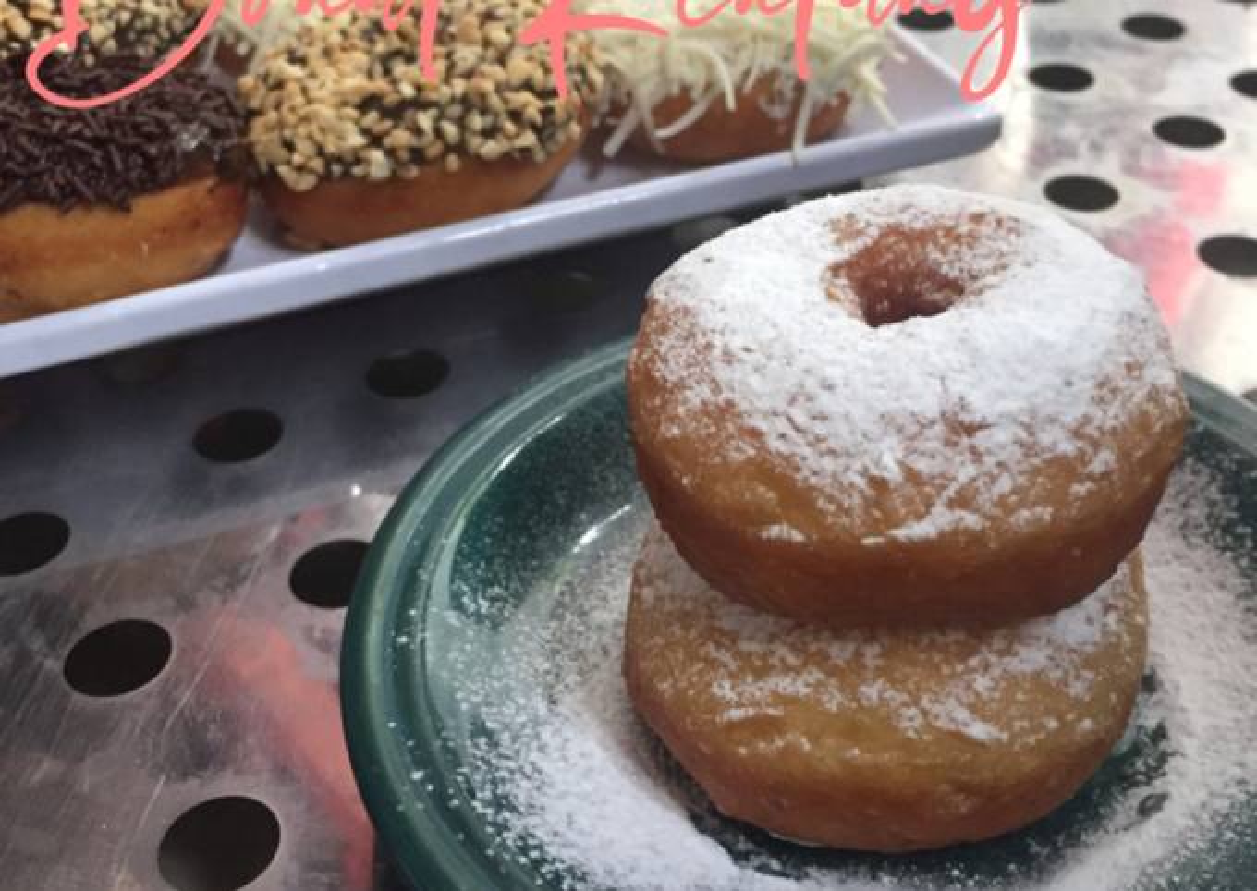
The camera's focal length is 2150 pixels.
Q1. Quick one: is the golden fried donut at pixel 906,409 under 2 in wide?
A1. no

Q2. Guess how far the golden fried donut at pixel 906,409 is from the lens. Round it. Answer in a sentence.
A2. Its depth is about 12 in.

Q3. How far back from the lens is the donut hole at pixel 904,274? Round it. Answer in a sentence.
A3. Its depth is about 13 in.

